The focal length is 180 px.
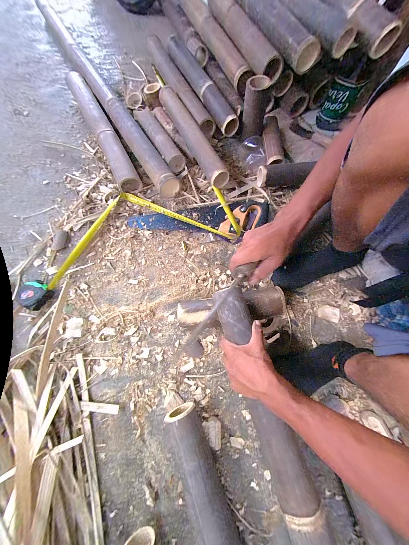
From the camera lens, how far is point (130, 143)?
0.603m

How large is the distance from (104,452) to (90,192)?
2.541 ft

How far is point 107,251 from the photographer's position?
57.9 cm

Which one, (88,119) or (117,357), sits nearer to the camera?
(117,357)

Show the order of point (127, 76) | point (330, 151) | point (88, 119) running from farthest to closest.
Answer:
point (127, 76) > point (88, 119) > point (330, 151)

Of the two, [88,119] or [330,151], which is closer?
[330,151]

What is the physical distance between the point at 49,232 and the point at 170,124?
0.581 meters

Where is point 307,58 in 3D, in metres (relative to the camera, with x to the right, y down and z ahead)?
(0.283, -0.591, 0.487)

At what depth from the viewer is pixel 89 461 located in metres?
0.419

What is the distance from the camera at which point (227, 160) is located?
677mm

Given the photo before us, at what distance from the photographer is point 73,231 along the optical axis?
0.599 metres

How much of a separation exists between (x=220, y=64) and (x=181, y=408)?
1122 mm

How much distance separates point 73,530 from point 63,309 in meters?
0.476

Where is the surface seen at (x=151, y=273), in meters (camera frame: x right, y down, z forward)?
(-0.167, 0.005, 0.555)

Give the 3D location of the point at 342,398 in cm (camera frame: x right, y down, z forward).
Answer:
(34.0, 31.2, 43.6)

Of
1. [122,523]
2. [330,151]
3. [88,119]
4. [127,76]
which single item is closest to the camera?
[330,151]

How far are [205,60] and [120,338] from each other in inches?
42.48

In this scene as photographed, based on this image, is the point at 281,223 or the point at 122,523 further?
the point at 122,523

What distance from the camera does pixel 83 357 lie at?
0.490m

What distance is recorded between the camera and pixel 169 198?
2.030ft

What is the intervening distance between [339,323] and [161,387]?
51.1 cm

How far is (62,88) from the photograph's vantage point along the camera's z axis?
0.802 m

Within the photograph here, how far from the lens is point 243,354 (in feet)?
1.166
